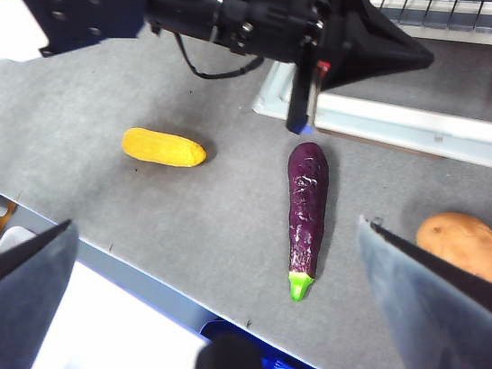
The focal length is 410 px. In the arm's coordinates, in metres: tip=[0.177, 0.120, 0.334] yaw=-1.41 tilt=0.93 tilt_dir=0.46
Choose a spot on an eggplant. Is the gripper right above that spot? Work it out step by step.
Eggplant: pixel (307, 161)
Spot straight below the gripper: (342, 329)
Error right in the picture ≈ -0.010 m
Error up in the picture ≈ 0.164 m
Picture right, in the arm's axes = (cos(yaw), sin(yaw)) = (cos(-1.41), sin(-1.41)) = (0.160, -0.987)
Picture up, in the arm's axes = (-sin(yaw), cos(yaw)) = (0.987, 0.160)
Move = error right × picture right + error up × picture up = -0.010 × (0.160, -0.987) + 0.164 × (0.987, 0.160) = (0.160, 0.036) m
Goal = tip + move = (0.177, 0.120) + (0.160, 0.036) = (0.337, 0.156) m
Length of the move = √(0.160² + 0.036²) = 0.164 m
Lined up (within 0.02 m)? 0.164 ≥ 0.02, so no
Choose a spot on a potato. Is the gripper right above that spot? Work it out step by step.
Potato: pixel (457, 237)
Spot straight below the gripper: (342, 329)
Error right in the picture ≈ 0.109 m
Error up in the picture ≈ 0.062 m
Picture right, in the arm's axes = (cos(yaw), sin(yaw)) = (cos(-1.41), sin(-1.41)) = (0.160, -0.987)
Picture up, in the arm's axes = (-sin(yaw), cos(yaw)) = (0.987, 0.160)
Move = error right × picture right + error up × picture up = 0.109 × (0.160, -0.987) + 0.062 × (0.987, 0.160) = (0.079, -0.098) m
Goal = tip + move = (0.177, 0.120) + (0.079, -0.098) = (0.256, 0.022) m
Length of the move = √(0.079² + (-0.098)²) = 0.126 m
Lined up (within 0.02 m)? 0.126 ≥ 0.02, so no
